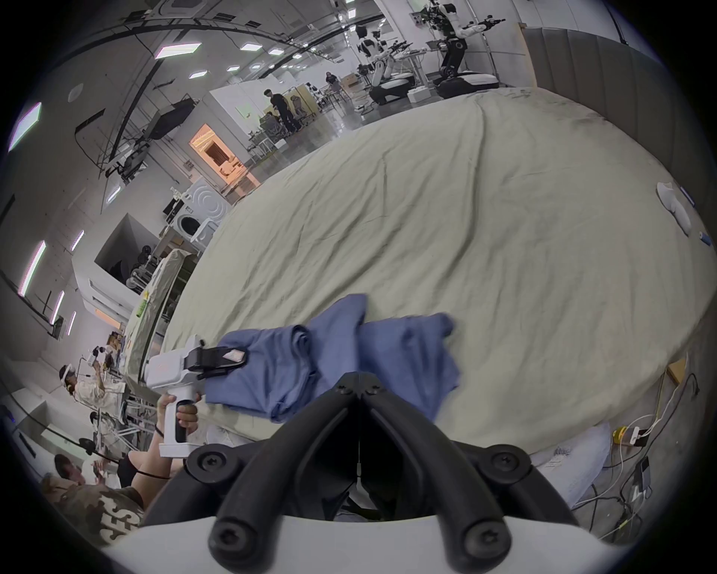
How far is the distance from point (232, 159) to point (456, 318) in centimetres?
843.7

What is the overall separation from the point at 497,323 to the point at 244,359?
35.3cm

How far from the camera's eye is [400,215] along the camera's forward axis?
14.09 inches

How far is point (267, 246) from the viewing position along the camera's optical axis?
54.1 centimetres

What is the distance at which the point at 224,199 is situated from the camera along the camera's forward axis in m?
2.529

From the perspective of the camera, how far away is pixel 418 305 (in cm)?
25.7

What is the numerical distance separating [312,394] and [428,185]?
0.407 m

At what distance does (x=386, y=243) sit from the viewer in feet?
1.106

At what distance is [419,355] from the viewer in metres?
0.204

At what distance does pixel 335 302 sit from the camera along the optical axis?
0.297 meters

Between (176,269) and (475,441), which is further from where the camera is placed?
(176,269)

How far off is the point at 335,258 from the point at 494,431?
347 millimetres

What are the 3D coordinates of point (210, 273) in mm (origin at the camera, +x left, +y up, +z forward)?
(579, 56, 705)

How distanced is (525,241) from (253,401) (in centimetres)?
44.6

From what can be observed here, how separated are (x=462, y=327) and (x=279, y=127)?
706.5 cm

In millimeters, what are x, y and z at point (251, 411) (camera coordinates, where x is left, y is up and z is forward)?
(175, -203, 283)

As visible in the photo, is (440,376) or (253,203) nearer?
(440,376)

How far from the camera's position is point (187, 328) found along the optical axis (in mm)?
580

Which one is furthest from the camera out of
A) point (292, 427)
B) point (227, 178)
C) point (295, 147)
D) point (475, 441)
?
point (227, 178)

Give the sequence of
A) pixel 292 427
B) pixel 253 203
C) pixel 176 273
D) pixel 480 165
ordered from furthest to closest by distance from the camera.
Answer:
pixel 176 273 → pixel 253 203 → pixel 480 165 → pixel 292 427

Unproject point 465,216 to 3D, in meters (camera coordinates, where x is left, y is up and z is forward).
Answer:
(-0.165, 0.110, 0.292)

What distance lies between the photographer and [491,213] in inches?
10.72

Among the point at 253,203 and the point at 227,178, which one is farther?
the point at 227,178
